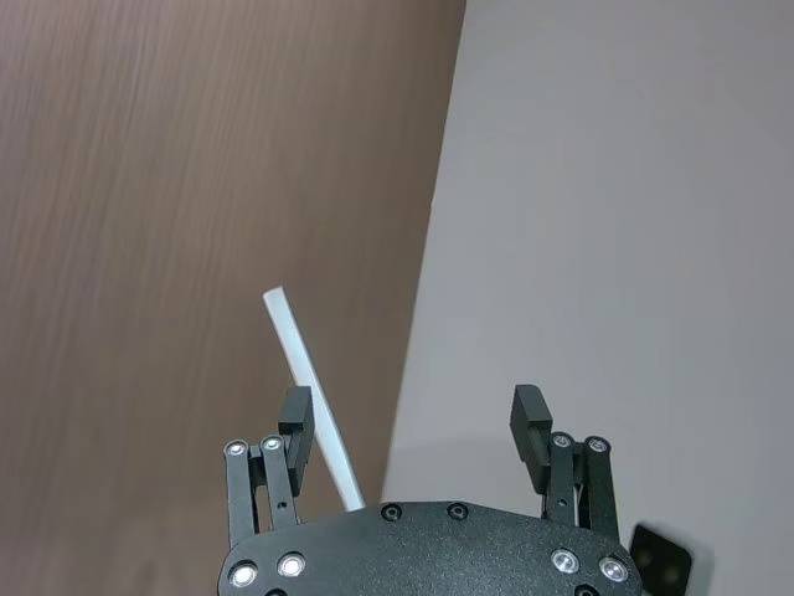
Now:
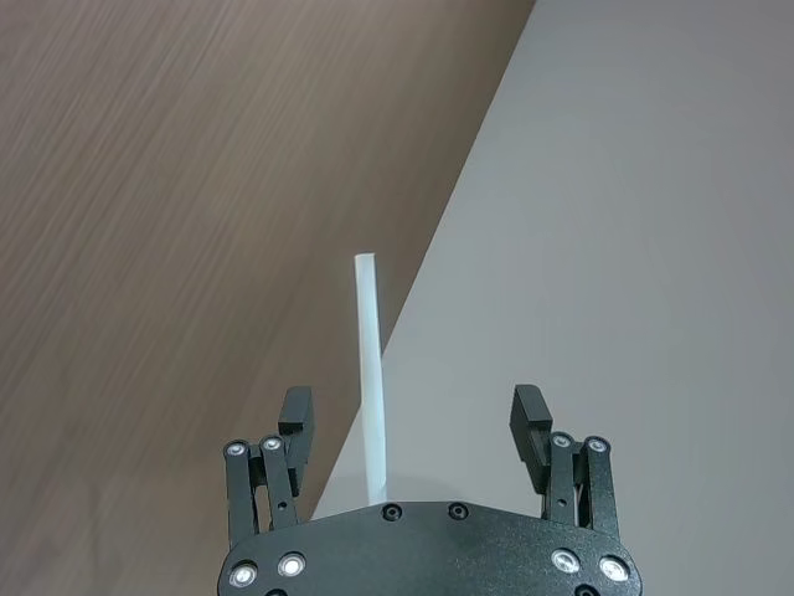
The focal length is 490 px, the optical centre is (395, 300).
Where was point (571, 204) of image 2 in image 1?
[577, 105]
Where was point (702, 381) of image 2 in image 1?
[757, 259]
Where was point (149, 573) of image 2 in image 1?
hidden
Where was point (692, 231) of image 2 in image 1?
[716, 97]
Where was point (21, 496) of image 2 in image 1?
[123, 518]
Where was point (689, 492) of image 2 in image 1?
[762, 378]
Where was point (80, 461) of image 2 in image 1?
[163, 478]
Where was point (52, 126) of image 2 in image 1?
[32, 199]
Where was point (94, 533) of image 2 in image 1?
[199, 533]
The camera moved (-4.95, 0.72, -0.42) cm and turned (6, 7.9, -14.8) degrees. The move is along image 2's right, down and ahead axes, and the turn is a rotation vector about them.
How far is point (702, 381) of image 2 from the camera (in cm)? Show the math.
In image 1: (757, 259)
Lens distortion: small
Without the rotation = (757, 259) rotated by (-6, -7.9, 14.8) degrees = (656, 389)
Shift in x = 656 − 702 = -46 px
Pixels from centre = 656 − 395 = 261 px
Depth = (focal length × move right − pixels from centre × move ahead) ÷ shift = (490 × (-4.95) − 261 × (-0.42)) ÷ (-46) = (-2425.5 − (-109.62)) ÷ (-46) = -2315.88 ÷ (-46) = 50.3 cm
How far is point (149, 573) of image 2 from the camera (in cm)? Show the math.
In image 1: hidden, so can't triangulate
Depth ≈ 49.3 cm
